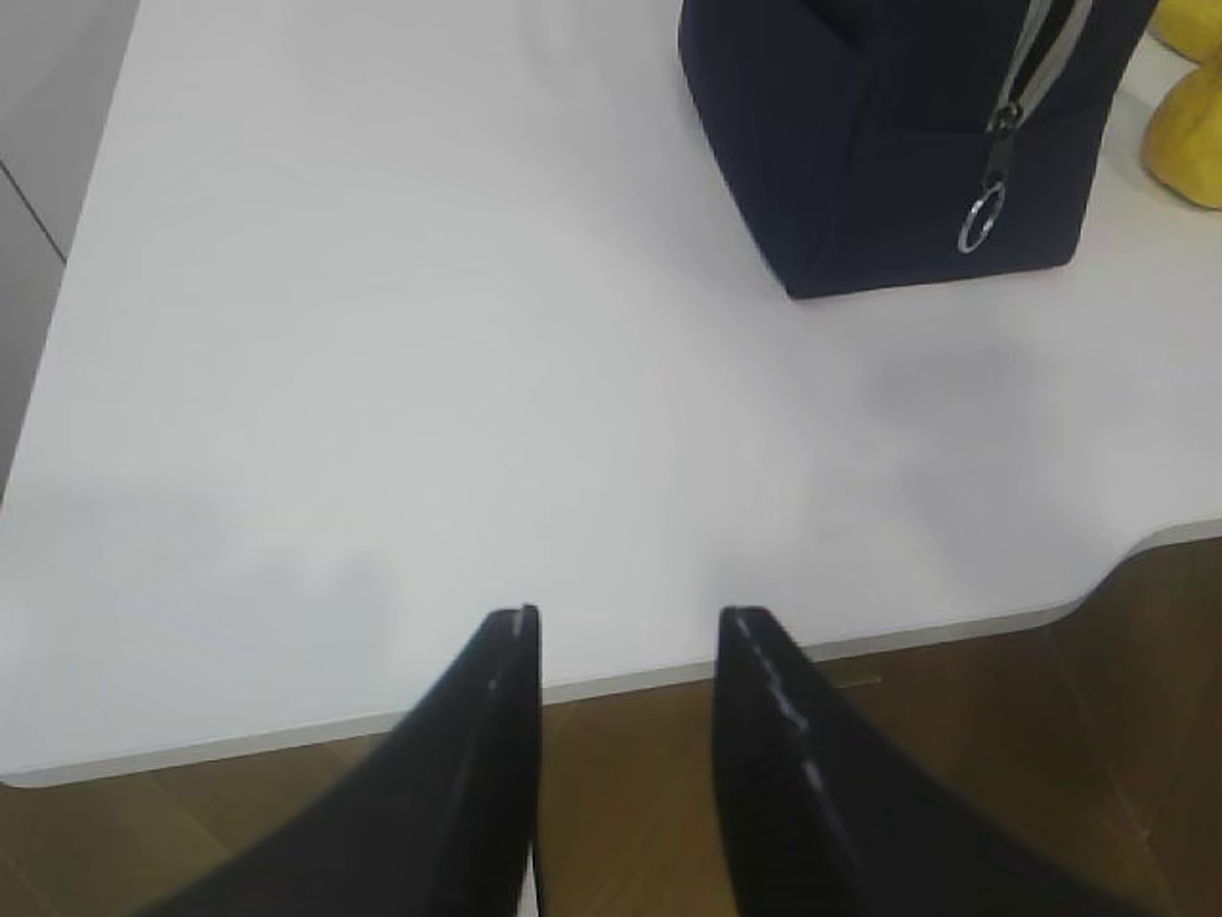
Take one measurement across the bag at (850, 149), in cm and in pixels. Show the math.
Real size ≈ 18.1 cm
Opposite edges: (713, 149), (1098, 149)
Size in pixels = 1098 − 713 = 385 px
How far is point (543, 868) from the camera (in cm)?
96.0
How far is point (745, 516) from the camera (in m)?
0.387
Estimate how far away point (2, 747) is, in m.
0.339
